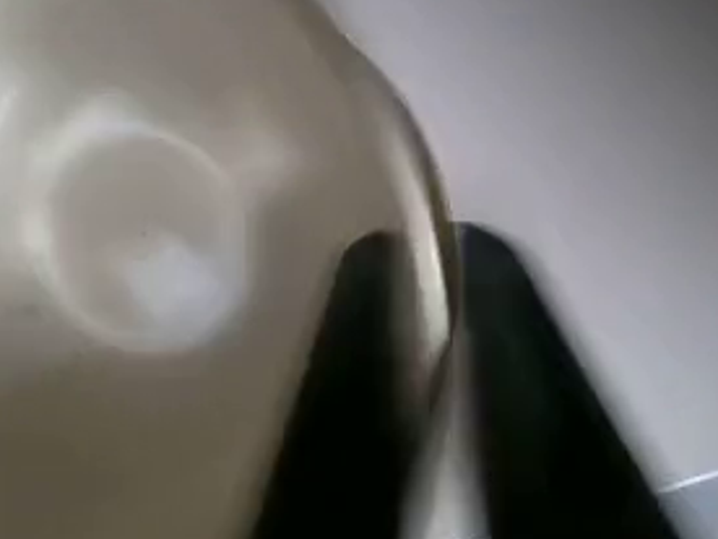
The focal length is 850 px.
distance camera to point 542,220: 0.20 meters
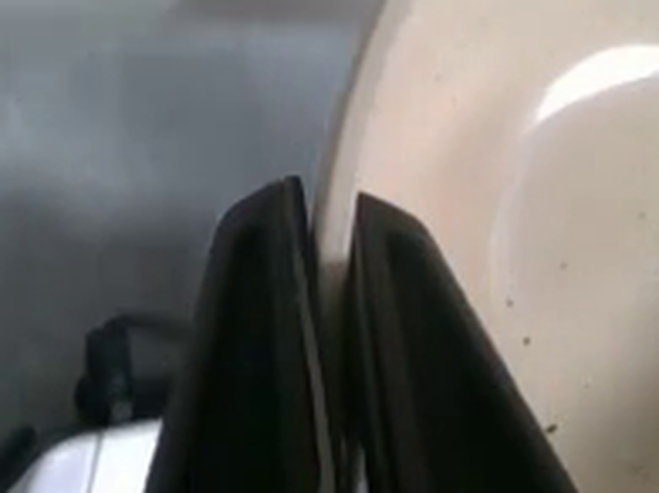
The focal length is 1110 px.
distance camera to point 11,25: 0.57 meters
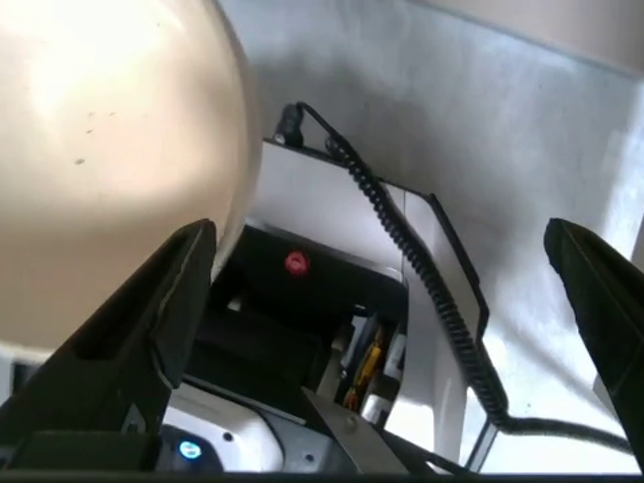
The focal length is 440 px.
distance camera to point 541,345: 0.71 meters
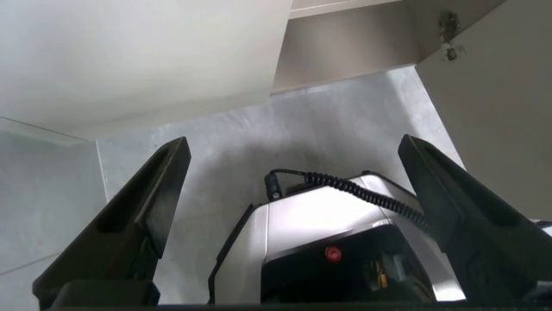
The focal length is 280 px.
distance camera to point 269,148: 0.76 meters
